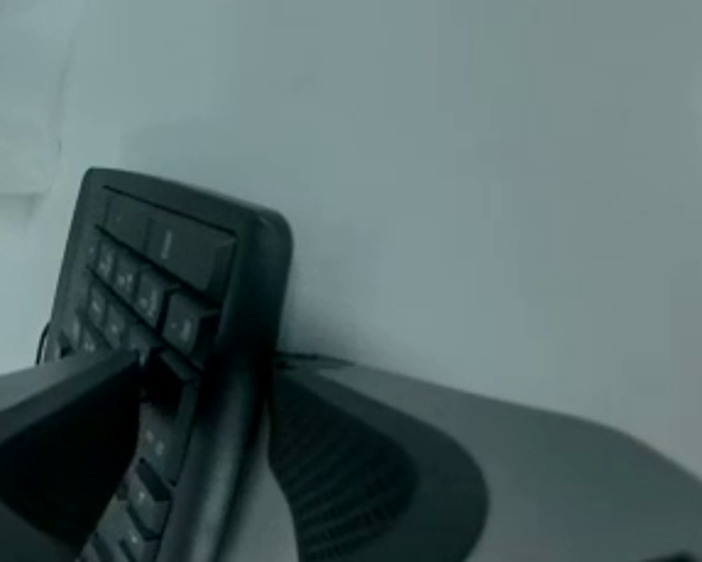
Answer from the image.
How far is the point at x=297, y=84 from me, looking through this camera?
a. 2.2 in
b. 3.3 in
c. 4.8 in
c
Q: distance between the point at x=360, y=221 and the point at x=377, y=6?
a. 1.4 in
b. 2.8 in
b
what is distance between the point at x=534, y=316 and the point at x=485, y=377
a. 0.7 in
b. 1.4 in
a
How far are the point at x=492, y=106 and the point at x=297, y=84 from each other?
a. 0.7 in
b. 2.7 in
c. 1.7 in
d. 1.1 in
b
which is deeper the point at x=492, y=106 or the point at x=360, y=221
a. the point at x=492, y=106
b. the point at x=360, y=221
b
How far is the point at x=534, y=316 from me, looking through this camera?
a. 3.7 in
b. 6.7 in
a
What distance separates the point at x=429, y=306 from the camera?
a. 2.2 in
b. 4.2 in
b
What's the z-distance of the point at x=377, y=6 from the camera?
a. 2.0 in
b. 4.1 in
b
